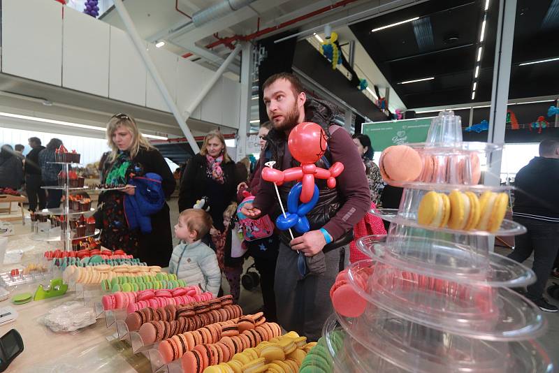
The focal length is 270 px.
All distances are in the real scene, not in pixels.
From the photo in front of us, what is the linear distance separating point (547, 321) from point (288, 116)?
2.99 ft

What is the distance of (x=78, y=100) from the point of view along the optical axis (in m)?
3.91

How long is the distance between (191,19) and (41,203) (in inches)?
162

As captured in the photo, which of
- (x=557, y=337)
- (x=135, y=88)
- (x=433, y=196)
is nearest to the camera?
(x=433, y=196)

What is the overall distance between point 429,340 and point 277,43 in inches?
207

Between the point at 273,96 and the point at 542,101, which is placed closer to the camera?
the point at 273,96

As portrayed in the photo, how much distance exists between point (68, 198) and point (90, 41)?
119 inches

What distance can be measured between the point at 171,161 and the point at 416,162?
804 cm

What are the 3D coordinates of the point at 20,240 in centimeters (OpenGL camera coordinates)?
(-182, -38, -189)

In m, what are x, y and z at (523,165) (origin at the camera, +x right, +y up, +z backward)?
(2.37, 0.21, -2.61)

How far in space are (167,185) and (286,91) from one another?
143 cm

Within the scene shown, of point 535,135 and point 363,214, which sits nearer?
point 363,214

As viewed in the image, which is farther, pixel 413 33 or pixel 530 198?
pixel 413 33

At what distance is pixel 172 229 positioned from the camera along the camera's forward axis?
5188mm

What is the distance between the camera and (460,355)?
47 cm

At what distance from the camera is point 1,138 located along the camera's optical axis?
4512 millimetres

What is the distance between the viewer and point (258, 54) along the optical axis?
5230mm

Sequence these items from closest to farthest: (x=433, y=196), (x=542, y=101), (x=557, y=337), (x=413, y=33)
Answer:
(x=433, y=196) < (x=557, y=337) < (x=413, y=33) < (x=542, y=101)

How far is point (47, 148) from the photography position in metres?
4.03

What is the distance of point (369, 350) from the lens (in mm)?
548

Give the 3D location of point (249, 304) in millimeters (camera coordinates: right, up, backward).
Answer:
(-280, -1116, -2537)

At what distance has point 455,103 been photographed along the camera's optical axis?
834 centimetres

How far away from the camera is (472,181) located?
1.75ft
